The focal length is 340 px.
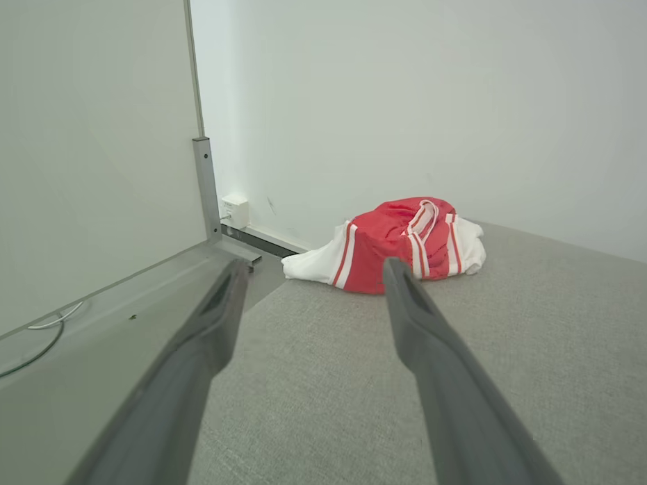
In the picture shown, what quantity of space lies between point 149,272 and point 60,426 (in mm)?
438

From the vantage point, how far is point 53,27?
0.564m

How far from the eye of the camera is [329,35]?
74.1cm

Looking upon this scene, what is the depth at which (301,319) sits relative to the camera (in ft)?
1.070

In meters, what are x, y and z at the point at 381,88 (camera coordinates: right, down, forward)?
(0.122, -0.323, 0.720)

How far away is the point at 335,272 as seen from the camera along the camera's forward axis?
1.146ft

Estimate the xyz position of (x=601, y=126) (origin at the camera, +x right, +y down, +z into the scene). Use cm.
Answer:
(45.2, -19.0, 55.2)

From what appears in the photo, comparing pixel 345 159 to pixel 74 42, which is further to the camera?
pixel 345 159

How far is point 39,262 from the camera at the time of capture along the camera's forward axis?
2.092ft

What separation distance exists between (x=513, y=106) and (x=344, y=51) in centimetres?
36.1

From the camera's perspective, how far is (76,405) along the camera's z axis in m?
0.556

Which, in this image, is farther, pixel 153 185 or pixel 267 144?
pixel 267 144

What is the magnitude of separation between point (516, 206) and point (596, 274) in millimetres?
296

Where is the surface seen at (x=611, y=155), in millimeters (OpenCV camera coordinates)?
(473, -143, 555)

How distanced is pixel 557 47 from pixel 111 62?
81.3cm

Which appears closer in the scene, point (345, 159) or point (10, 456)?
point (10, 456)

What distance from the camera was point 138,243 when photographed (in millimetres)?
805

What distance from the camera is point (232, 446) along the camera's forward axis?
0.725 feet

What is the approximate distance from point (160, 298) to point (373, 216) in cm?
68.8

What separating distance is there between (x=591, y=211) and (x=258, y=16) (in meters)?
0.829

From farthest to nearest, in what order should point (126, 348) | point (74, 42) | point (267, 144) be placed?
point (267, 144) → point (126, 348) → point (74, 42)

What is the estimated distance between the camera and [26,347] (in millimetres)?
663

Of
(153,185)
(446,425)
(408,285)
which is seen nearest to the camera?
(446,425)
